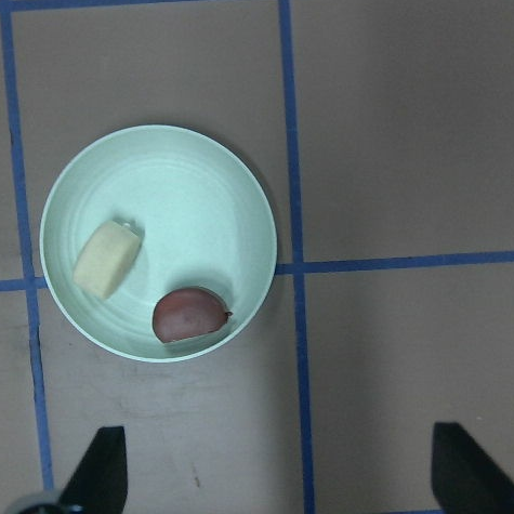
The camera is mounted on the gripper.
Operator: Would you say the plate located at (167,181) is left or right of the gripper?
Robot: left
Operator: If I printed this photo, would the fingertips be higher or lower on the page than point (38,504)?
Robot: higher
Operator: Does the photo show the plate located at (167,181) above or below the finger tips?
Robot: above
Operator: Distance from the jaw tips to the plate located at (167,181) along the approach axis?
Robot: 0.295 meters
